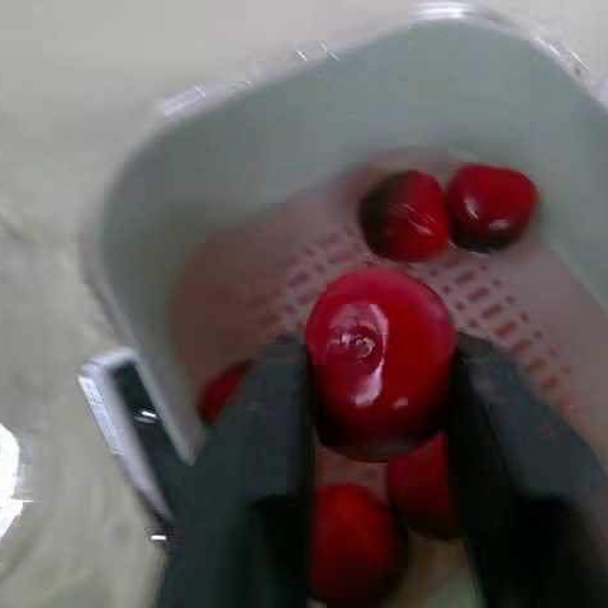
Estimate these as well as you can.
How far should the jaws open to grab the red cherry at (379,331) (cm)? 2.3 cm.
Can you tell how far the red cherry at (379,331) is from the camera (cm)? 8.1 cm.
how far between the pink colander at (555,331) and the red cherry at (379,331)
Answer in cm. 11.8 cm.
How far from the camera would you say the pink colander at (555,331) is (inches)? 6.9 in.
